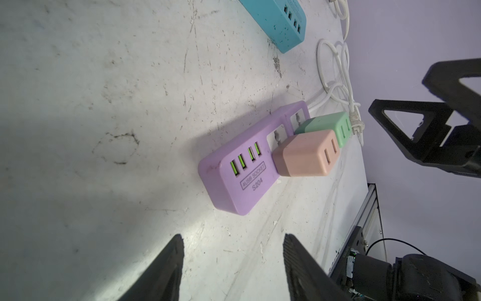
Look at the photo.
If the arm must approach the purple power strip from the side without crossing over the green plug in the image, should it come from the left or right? left
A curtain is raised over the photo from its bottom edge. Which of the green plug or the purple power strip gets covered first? the purple power strip
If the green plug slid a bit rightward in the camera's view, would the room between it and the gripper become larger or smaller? larger
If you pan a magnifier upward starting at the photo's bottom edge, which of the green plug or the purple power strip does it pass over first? the purple power strip
